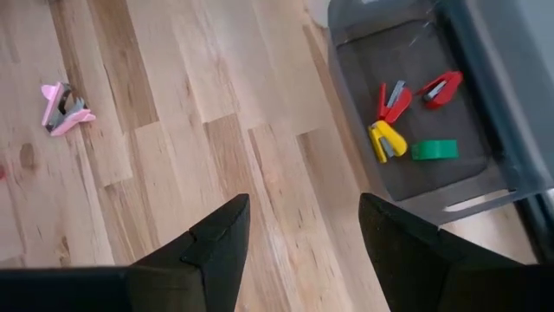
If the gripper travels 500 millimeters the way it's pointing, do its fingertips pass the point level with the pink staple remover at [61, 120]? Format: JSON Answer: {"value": true}
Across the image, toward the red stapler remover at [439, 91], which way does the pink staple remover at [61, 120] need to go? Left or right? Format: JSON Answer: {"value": "right"}
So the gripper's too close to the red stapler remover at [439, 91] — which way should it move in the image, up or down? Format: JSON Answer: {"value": "down"}
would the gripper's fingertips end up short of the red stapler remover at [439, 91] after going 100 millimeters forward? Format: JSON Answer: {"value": true}
